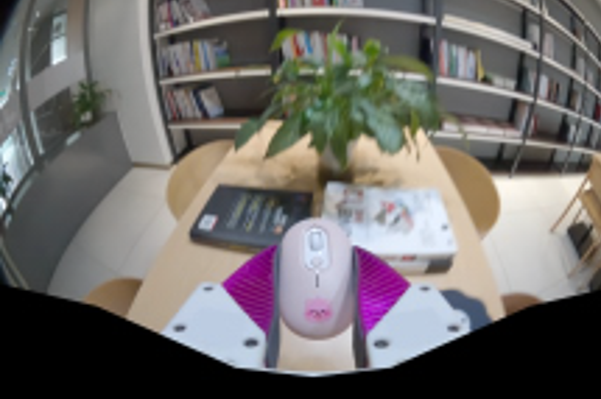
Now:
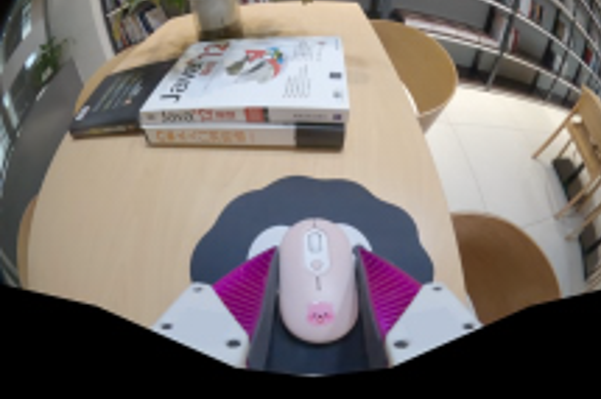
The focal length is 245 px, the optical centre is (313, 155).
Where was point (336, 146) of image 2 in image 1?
[445, 269]
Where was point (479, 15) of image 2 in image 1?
[504, 107]
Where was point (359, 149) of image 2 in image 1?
[455, 270]
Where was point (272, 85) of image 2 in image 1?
[413, 236]
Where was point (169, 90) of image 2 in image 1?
[335, 233]
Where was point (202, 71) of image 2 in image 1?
[355, 218]
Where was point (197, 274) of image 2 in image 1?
hidden
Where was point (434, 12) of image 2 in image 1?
[466, 111]
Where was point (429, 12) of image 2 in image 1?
[461, 112]
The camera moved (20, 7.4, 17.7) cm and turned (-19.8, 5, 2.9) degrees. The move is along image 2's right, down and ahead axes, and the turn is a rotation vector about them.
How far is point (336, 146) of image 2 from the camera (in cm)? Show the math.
Same point in image 1: (445, 269)
Lens distortion: too large to triangulate
Depth by eye ≈ 27.8 cm
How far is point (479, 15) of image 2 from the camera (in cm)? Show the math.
Same point in image 1: (504, 107)
Lens distortion: too large to triangulate
Depth by eye ≈ 151.9 cm
